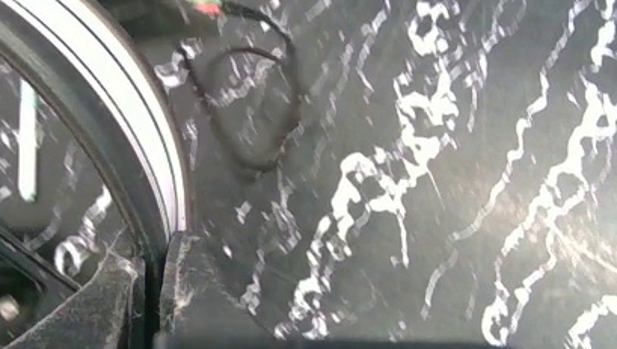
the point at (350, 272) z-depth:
51.3 cm.
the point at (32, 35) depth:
10.7 cm.
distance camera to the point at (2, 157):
61.8 cm.
